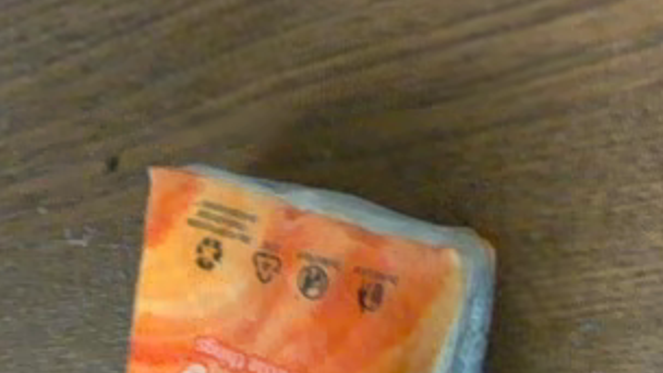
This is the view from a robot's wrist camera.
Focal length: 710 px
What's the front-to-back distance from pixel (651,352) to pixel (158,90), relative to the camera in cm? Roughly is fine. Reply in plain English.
By about 4 centimeters.
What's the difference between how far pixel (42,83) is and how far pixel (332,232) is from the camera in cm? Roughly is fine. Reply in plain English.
Depth difference is 6 centimeters.
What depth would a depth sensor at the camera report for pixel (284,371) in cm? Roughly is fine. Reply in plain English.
Approximately 10 centimeters.
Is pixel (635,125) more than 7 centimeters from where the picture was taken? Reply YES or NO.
YES
